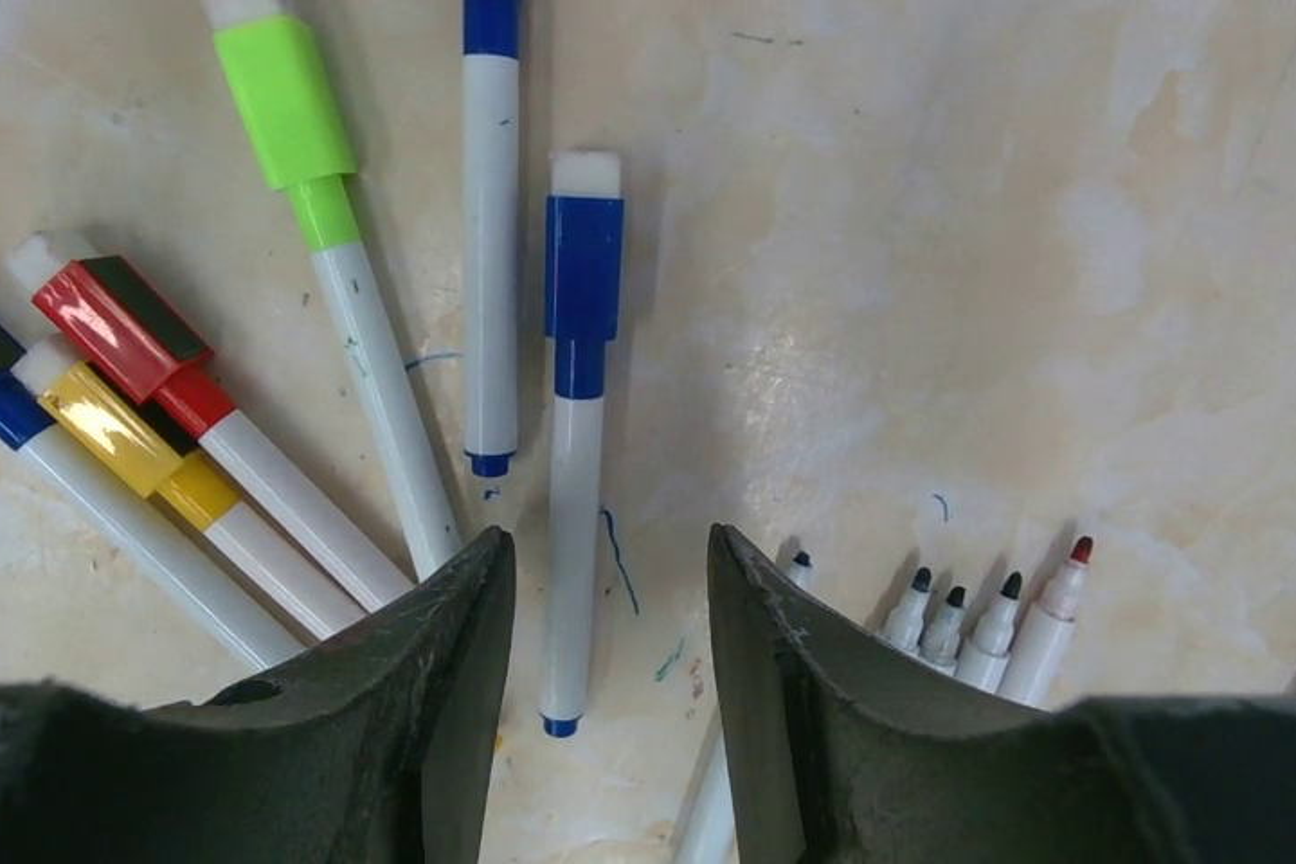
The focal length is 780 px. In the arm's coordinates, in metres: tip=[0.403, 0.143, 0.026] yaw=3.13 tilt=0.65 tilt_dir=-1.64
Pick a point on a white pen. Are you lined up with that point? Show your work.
White pen: at (585, 171)
Where the gripper would land, going straight down: (610, 532)
Gap right in the picture ≈ -0.004 m
Gap up in the picture ≈ 0.067 m
Picture right, in the arm's axes = (cos(yaw), sin(yaw)) = (cos(3.13), sin(3.13)) = (-1.000, 0.012)
Picture up, in the arm's axes = (-sin(yaw), cos(yaw)) = (-0.012, -1.000)
Move = gap right × picture right + gap up × picture up = -0.004 × (-1.000, 0.012) + 0.067 × (-0.012, -1.000) = (0.003, -0.067) m
Target = tip + move = (0.403, 0.143) + (0.003, -0.067) = (0.406, 0.076) m
Distance to move = √(0.003² + (-0.067)²) = 0.067 m
Lined up (within 0.02 m)? 0.067 ≥ 0.02, so no
